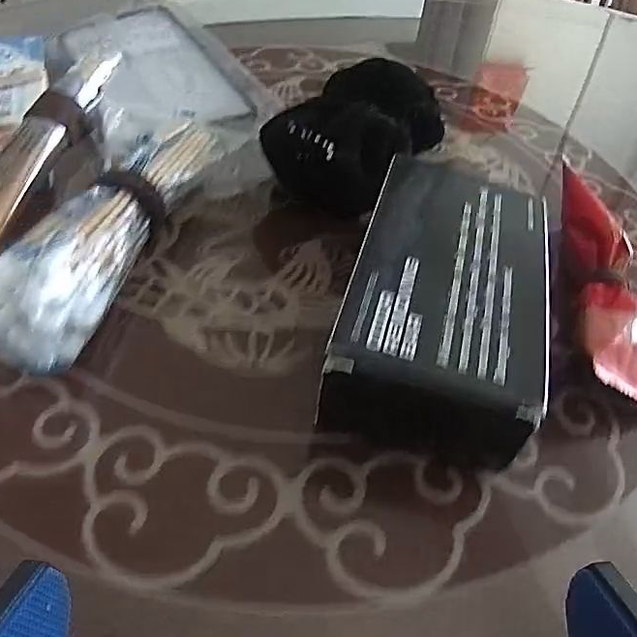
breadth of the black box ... 0.06 m
